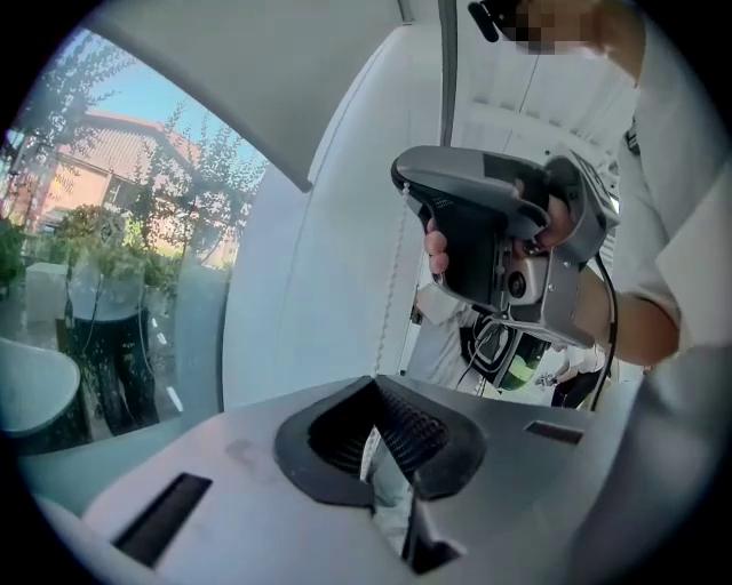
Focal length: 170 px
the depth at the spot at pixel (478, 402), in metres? 0.061 metres
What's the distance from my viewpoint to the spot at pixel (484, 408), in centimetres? 5.6 centimetres
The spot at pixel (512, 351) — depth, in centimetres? 39.1 centimetres
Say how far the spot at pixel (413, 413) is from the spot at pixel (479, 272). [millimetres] 107 millimetres
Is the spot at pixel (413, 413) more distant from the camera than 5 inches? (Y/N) N
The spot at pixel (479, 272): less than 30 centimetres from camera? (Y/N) Y
